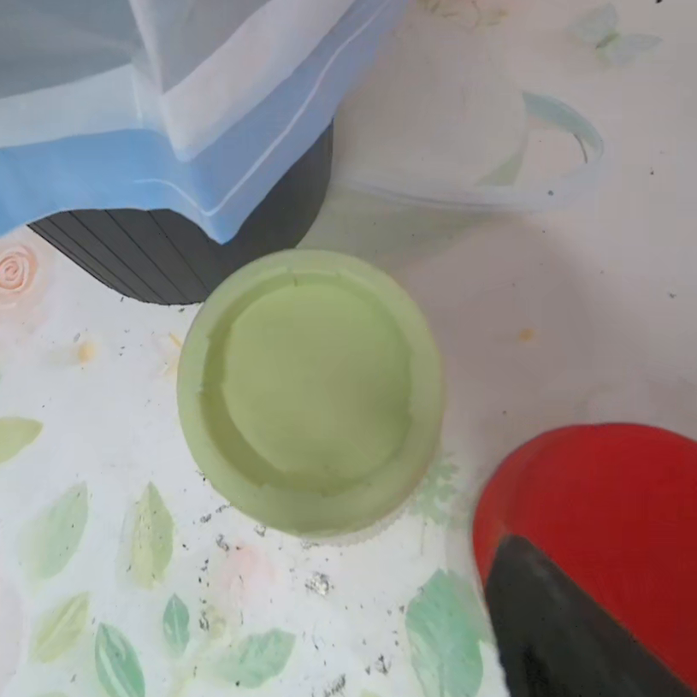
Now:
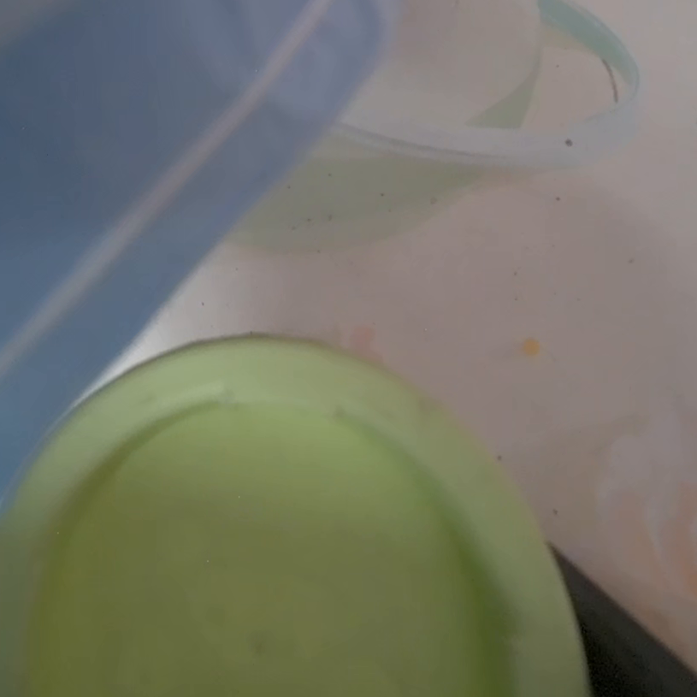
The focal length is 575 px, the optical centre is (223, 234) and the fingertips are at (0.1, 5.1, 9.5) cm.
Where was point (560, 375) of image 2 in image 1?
[549, 353]
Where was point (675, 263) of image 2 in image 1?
[637, 273]
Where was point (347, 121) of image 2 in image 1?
[385, 186]
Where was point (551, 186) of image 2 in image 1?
[539, 223]
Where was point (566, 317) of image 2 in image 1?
[553, 313]
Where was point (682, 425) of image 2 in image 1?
[647, 387]
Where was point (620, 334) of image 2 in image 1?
[595, 324]
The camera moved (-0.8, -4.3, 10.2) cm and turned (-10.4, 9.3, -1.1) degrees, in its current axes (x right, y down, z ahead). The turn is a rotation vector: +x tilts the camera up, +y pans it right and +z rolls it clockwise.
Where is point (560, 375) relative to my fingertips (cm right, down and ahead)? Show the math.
Same point in image 1: (549, 353)
Lens distortion: small
Without the rotation = (549, 353) rotated by (10.4, -9.3, 1.1) degrees = (429, 247)
Disparity in x = 429 - 560 = -131 px
Pixels from centre = 429 - 223 = 206 px
Depth = (focal length * move right - pixels from centre * move ahead) / disparity = (575 * (-0.8) - 206 * 10.2) / (-131) = (-460 - 2101.2) / (-131) = -2561.2 / (-131) = 19.6 cm
Right of the camera: about 11.5 cm
Down from the camera: about 4.4 cm
From the fingertips = (right, down, depth) - fingertips = (11.5, 4.4, 19.6) - (0.1, 5.1, 9.5) = (11.4, -0.7, 10.1) cm
If I closed now, would that point be between the fingertips? no
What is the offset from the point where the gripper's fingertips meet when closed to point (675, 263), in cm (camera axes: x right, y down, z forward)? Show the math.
Same point in image 1: (637, 273)
Lens distortion: small
Without the rotation = (637, 273) rotated by (10.4, -9.3, 1.1) degrees = (510, 176)
Disparity in x = 510 - 675 = -165 px
Pixels from centre = 510 - 223 = 287 px
Depth = (focal length * move right - pixels from centre * move ahead) / disparity = (575 * (-0.8) - 287 * 10.2) / (-165) = (-460 - 2927.4) / (-165) = -3387.4 / (-165) = 20.5 cm
Right of the camera = (x - centre x) * depth / focal length = (675 - 223) * 20.5 / 575 = 16.1 cm
Down from the camera = (y - centre y) * depth / focal length = (263 - 234) * 20.5 / 575 = 1.0 cm
From the fingertips = (right, down, depth) - fingertips = (16.1, 1.0, 20.5) - (0.1, 5.1, 9.5) = (16.0, -4.1, 11.0) cm
If I closed now, would that point be between the fingertips? no
